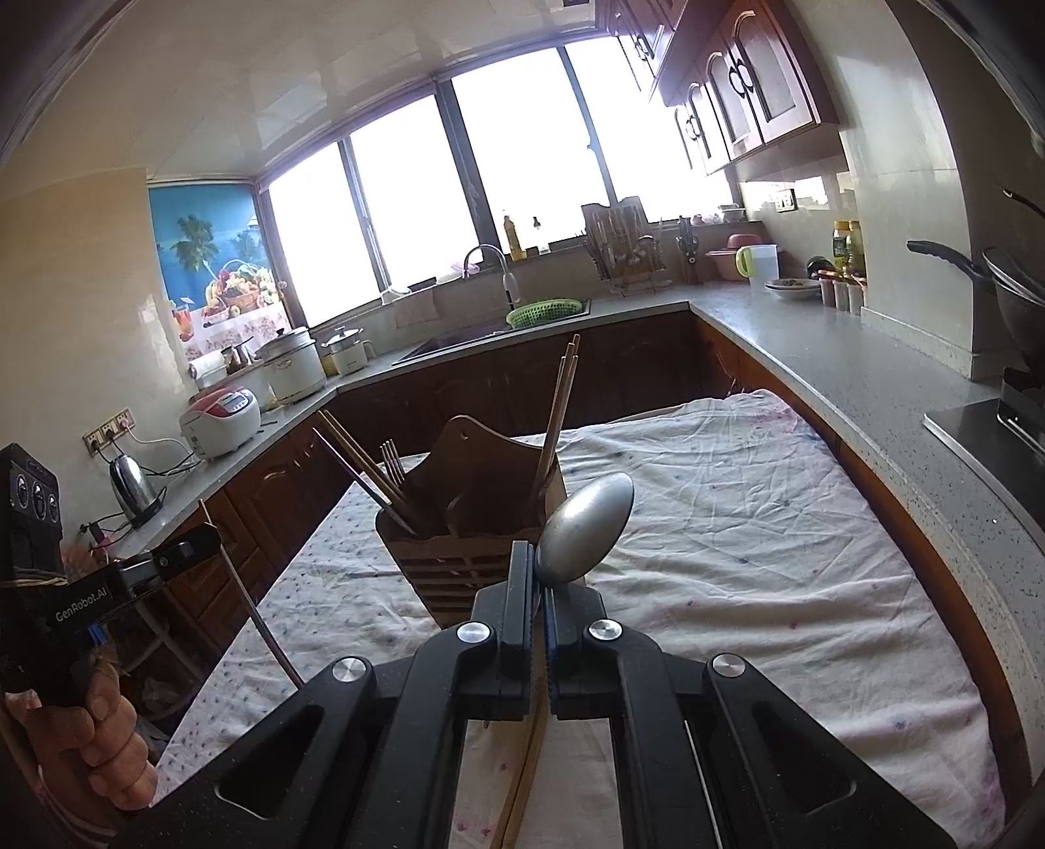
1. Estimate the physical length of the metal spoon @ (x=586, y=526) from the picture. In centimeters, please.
3.8
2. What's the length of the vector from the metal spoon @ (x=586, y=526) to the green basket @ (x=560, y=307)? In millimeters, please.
1354
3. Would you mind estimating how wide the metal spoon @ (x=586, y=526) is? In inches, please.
0.7
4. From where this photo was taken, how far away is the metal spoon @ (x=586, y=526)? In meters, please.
0.100
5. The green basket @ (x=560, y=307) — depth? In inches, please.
53.2
